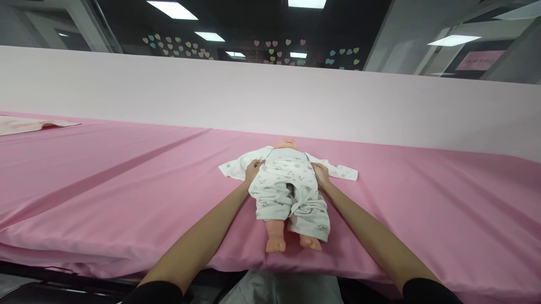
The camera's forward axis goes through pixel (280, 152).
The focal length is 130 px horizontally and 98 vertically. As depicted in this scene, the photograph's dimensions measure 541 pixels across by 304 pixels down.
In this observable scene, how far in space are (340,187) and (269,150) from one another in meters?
0.297

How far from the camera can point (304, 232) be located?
24.9cm

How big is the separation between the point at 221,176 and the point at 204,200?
0.370 ft

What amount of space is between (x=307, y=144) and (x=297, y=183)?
46.0 cm

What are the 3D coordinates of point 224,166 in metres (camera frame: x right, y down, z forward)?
(-0.198, 0.064, 0.461)

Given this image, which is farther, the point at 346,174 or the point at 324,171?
the point at 346,174

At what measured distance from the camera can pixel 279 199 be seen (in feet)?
0.923

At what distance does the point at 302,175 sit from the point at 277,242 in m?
0.196

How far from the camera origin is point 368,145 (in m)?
0.789

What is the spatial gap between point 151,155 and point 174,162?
0.378ft

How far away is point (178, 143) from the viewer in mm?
606

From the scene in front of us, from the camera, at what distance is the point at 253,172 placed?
1.253 feet

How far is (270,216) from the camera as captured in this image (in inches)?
10.52

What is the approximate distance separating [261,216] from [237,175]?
21.5 cm

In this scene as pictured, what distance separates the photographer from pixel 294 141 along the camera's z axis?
55.1 cm

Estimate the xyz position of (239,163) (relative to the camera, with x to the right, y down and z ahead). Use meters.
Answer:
(-0.146, 0.051, 0.465)

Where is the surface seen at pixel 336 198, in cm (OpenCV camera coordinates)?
(14.5, 15.6, 34.3)

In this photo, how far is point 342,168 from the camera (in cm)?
51.5

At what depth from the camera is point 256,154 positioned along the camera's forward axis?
48.7 cm
